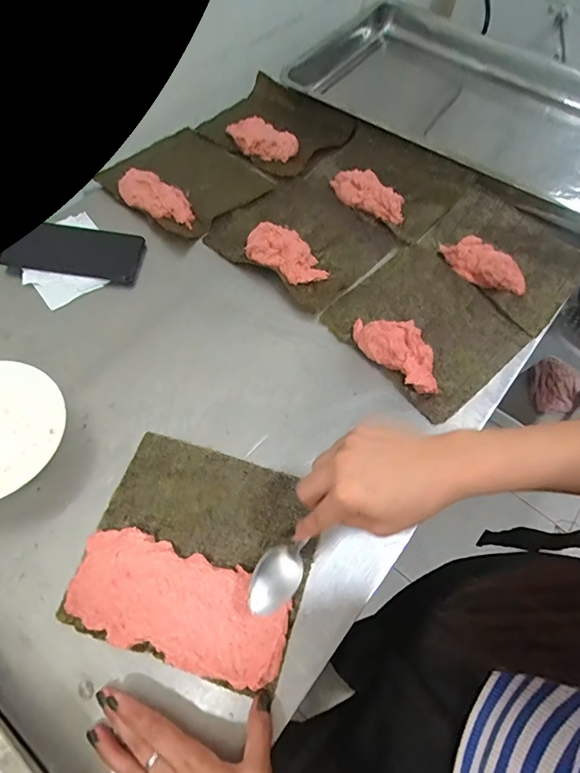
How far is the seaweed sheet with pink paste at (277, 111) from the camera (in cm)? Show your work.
Edge pixels: (197, 131), (356, 122)
Physical size ≈ 25.5 cm
Size in pixels = √((356 - 197)² + (131 - 122)²) = 159 px
Focal length ≈ 450 px
Depth = focal length · physical size / size in pixels = 450 · 25.5 / 159 = 72.2 cm
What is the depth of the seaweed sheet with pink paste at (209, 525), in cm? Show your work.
Edge pixels: (204, 447), (107, 642)
Physical size ≈ 20.1 cm
Size in pixels = √((204 - 107)² + (642 - 447)²) = 218 px
Depth = focal length · physical size / size in pixels = 450 · 20.1 / 218 = 41.5 cm
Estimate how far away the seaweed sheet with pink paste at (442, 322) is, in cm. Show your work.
Edge pixels: (365, 278), (483, 387)
Physical size ≈ 19.7 cm
Size in pixels = √((483 - 365)² + (387 - 278)²) = 161 px
Depth = focal length · physical size / size in pixels = 450 · 19.7 / 161 = 55.1 cm
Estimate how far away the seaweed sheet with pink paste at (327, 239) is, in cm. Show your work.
Edge pixels: (204, 239), (394, 246)
Physical size ≈ 25.9 cm
Size in pixels = √((394 - 204)² + (246 - 239)²) = 190 px
Depth = focal length · physical size / size in pixels = 450 · 25.9 / 190 = 61.3 cm
